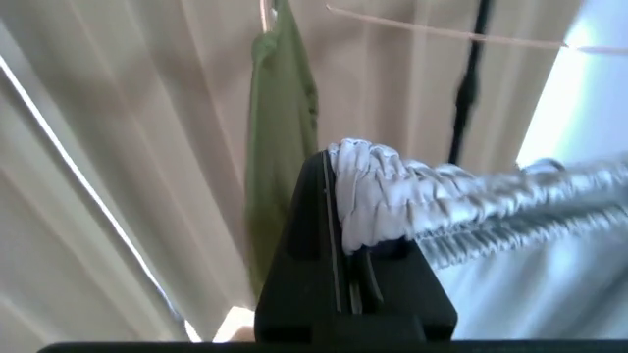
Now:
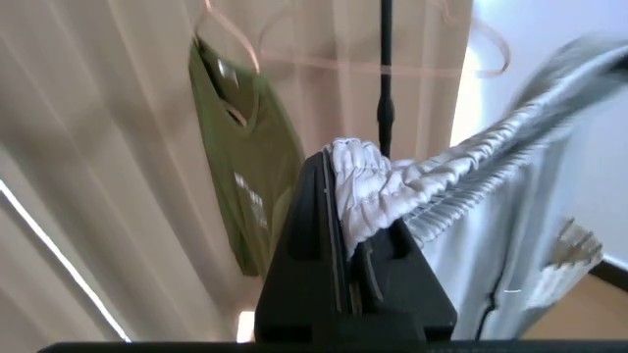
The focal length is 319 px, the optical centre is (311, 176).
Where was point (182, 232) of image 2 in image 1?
[222, 198]
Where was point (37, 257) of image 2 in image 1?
[82, 206]
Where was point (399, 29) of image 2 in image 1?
out of view
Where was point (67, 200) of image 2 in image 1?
[110, 153]
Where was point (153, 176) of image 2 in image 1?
[197, 136]
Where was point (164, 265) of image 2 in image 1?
[203, 228]
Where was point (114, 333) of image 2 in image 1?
[151, 287]
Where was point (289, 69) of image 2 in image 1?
[357, 29]
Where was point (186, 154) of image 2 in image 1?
[234, 116]
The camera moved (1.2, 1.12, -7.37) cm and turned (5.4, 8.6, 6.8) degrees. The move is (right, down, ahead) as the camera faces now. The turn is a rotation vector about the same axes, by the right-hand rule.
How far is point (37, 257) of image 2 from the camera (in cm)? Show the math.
In image 1: (82, 206)
Lens distortion: small
Corrected for the turn = (82, 206) rotated by (-5.4, -8.6, -6.8) degrees = (3, 277)
Shift in x = 3 - 37 = -34 px
Pixels from centre = 3 - 311 = -308 px
Depth = (focal length * move right - pixels from centre * move ahead) / shift = (319 * 1.2 - (-308) * (-7.37)) / (-34) = (382.8 - 2269.96) / (-34) = -1887.16 / (-34) = 55.5 cm
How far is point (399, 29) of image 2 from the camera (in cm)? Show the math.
In image 1: out of view, so can't triangulate
Depth ~ 83.1 cm
